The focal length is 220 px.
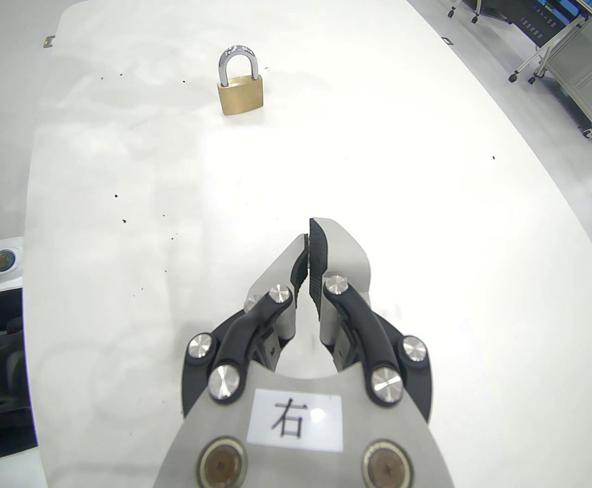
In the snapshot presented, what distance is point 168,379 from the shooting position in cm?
14.2

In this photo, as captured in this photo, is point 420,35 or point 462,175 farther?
point 420,35

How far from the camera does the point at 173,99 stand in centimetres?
23.4

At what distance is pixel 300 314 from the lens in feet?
0.55

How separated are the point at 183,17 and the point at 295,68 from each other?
7.57 inches

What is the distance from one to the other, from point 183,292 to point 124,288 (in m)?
0.05

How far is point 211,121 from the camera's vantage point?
8.99 inches

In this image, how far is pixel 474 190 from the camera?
24.3 cm

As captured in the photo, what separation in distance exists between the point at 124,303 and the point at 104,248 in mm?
50

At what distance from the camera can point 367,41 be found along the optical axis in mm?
326

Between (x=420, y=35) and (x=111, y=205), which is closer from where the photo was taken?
(x=111, y=205)

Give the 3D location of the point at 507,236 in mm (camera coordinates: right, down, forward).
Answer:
(224, 7, 226)

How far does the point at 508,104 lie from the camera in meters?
1.73

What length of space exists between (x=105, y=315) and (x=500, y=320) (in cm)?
33.3

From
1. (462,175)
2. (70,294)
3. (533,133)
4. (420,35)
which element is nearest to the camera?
(70,294)

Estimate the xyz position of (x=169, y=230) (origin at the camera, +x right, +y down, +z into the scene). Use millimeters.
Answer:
(-110, 0, 181)

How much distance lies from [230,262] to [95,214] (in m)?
0.13

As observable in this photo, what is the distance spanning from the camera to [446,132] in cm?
27.3

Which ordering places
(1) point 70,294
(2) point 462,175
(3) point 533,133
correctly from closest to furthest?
(1) point 70,294
(2) point 462,175
(3) point 533,133

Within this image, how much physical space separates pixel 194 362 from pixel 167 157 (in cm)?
20.4

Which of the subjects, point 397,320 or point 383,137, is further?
point 383,137

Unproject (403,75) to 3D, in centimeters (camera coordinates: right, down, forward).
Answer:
(15.0, -22.3, 30.6)

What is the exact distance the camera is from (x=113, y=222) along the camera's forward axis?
17.7cm
